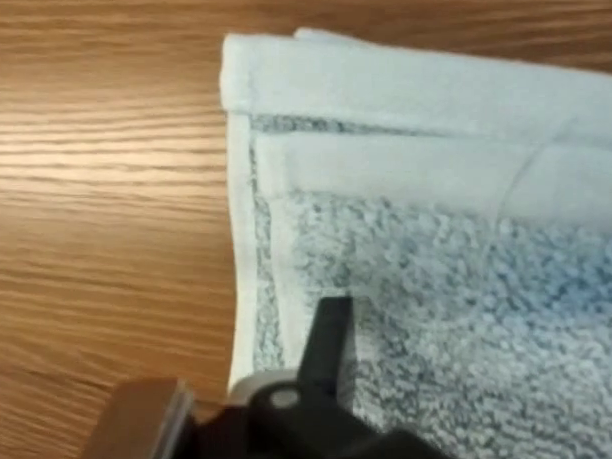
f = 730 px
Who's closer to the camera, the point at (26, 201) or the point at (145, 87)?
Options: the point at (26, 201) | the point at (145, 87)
the point at (145, 87)
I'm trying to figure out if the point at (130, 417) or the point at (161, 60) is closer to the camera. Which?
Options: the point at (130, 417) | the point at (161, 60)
the point at (130, 417)
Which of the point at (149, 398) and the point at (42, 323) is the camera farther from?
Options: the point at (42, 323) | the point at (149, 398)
the point at (42, 323)
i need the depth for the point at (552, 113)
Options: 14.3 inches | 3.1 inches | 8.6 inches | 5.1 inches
5.1 inches
